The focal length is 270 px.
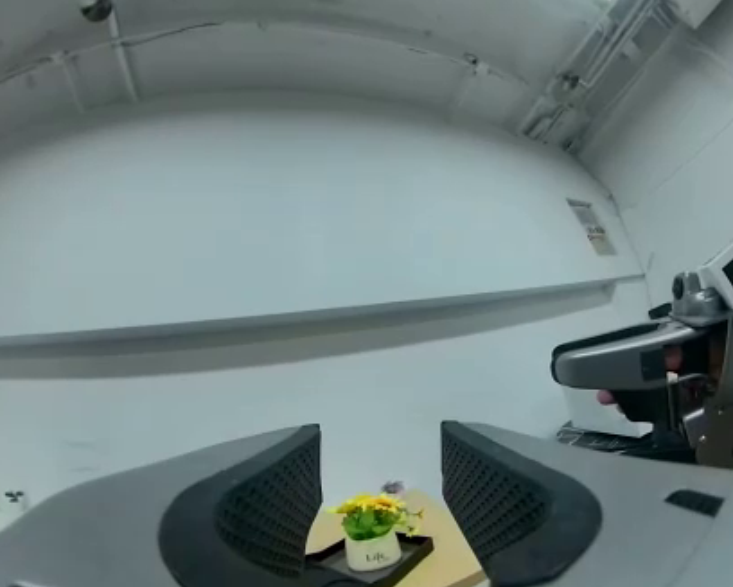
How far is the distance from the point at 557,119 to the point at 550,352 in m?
2.28

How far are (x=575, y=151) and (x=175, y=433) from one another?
13.238 feet

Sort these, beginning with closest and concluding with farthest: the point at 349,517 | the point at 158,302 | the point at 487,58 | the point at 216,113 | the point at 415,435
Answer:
1. the point at 349,517
2. the point at 158,302
3. the point at 415,435
4. the point at 216,113
5. the point at 487,58

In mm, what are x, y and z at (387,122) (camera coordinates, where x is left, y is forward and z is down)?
(-127, 1672, -1174)

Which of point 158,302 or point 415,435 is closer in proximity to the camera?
point 158,302

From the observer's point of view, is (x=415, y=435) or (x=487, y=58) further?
(x=487, y=58)

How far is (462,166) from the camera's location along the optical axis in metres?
1.64

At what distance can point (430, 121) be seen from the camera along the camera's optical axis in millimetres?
1815

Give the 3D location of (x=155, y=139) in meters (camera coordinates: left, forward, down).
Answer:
(1.215, 1.219, -0.868)

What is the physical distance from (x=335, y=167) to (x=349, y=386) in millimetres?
1096

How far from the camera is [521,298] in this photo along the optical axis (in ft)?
4.81

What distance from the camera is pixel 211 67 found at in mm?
1364

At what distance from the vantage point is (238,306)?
37.88 inches

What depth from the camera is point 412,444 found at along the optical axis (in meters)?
1.02

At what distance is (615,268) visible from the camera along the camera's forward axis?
1.65m

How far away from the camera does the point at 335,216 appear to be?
1227 millimetres

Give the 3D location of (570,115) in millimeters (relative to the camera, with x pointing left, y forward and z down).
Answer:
(-1976, 1952, -1773)

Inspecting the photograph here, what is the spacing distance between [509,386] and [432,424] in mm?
470

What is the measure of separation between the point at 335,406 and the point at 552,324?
1.36 metres

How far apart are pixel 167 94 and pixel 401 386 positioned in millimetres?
2368

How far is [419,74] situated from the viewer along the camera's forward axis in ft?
5.37

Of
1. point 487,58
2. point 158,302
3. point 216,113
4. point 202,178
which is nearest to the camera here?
point 158,302

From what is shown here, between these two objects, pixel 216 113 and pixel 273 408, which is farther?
pixel 216 113
